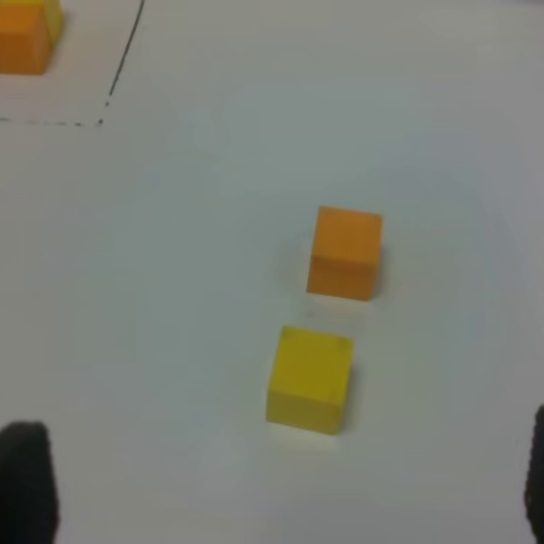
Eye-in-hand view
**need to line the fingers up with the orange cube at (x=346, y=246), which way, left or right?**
right

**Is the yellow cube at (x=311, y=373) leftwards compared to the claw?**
Nope.

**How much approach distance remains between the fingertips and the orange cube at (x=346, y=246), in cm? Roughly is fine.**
29

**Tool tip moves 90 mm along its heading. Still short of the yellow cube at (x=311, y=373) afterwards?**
Yep.

